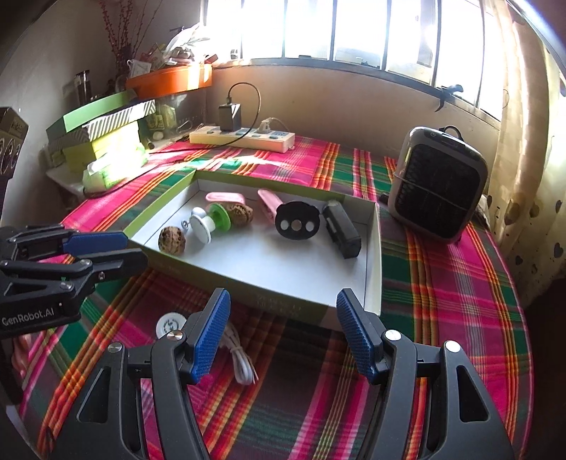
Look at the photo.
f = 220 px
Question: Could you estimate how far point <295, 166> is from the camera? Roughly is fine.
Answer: Looking through the camera, point <295, 166> is about 38 centimeters away.

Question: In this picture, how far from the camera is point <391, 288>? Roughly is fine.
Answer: Point <391, 288> is at a depth of 19 centimeters.

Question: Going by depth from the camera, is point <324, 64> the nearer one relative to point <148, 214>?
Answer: No.

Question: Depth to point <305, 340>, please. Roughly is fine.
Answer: From where the picture was taken, point <305, 340> is about 15 centimeters away.

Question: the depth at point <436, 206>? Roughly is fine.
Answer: Point <436, 206> sits 21 centimeters from the camera.

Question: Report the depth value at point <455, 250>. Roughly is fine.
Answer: From where the picture was taken, point <455, 250> is about 23 centimeters away.

